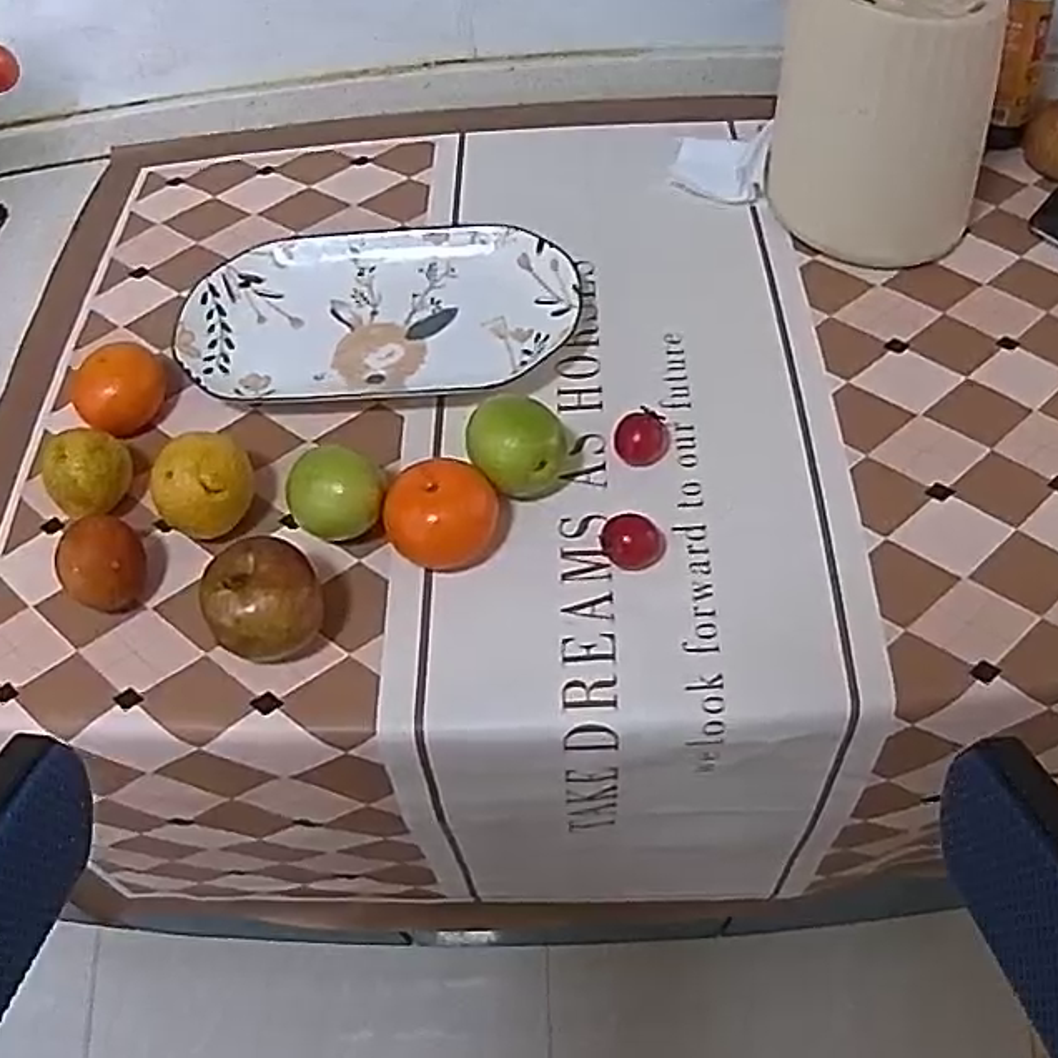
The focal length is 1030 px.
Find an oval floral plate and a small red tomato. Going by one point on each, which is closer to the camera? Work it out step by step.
Oval floral plate: pixel (386, 315), depth ~ 70.4 cm
Small red tomato: pixel (636, 539), depth ~ 56.9 cm
Depths: 56.9 < 70.4
Closer to the camera: small red tomato
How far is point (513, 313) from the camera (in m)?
0.695
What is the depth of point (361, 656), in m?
0.552
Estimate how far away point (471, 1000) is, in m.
1.116
